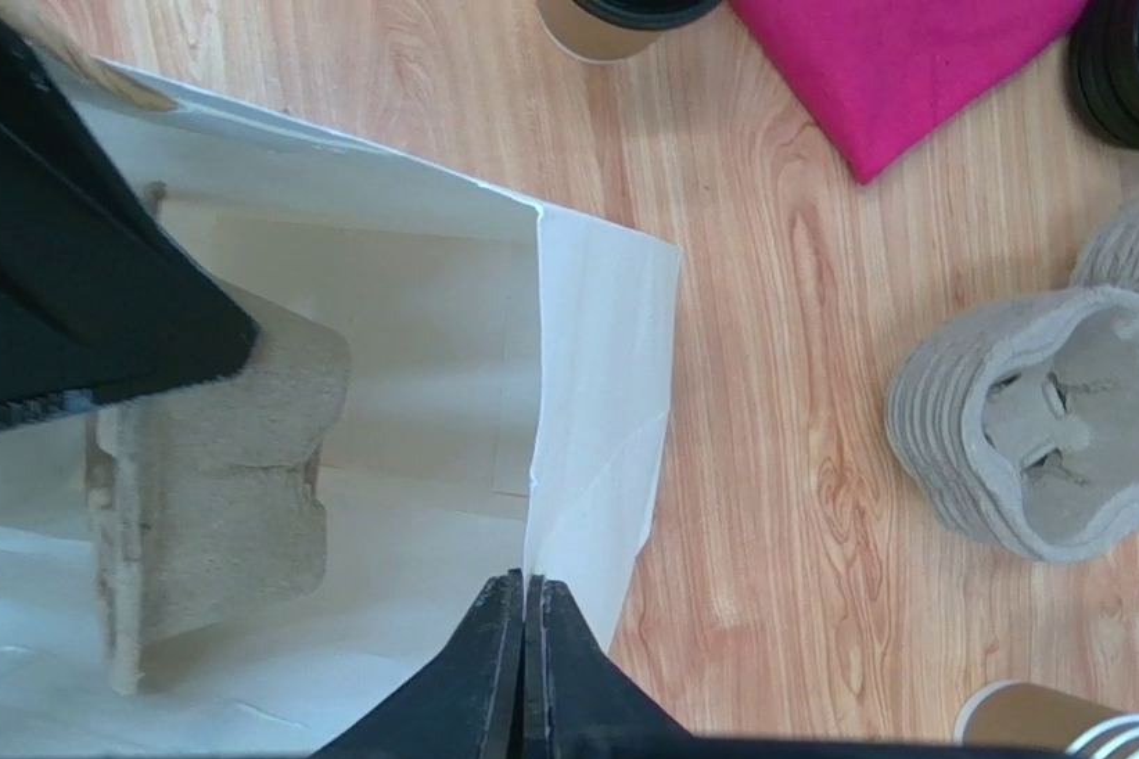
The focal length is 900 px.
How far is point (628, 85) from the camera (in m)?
0.430
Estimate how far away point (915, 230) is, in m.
0.457
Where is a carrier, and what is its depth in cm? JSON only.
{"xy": [205, 489], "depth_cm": 17.4}
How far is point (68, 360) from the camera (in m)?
0.134
